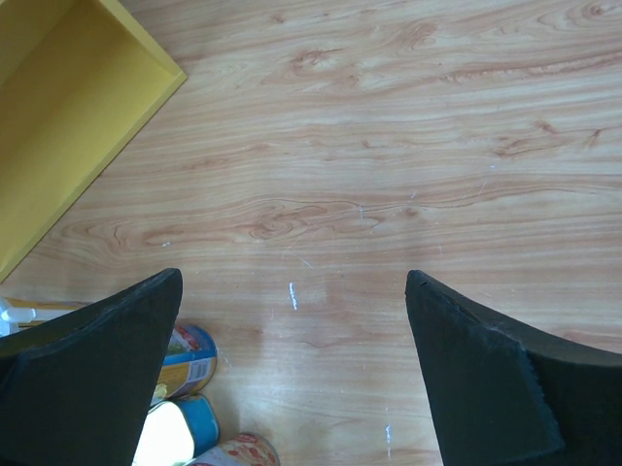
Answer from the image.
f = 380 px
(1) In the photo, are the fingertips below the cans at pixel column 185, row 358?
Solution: no
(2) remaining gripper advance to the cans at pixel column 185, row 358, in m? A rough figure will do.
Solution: 0.04 m
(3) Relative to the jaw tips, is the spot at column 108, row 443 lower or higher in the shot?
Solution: lower
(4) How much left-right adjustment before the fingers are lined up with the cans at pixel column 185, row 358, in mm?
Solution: left 96 mm
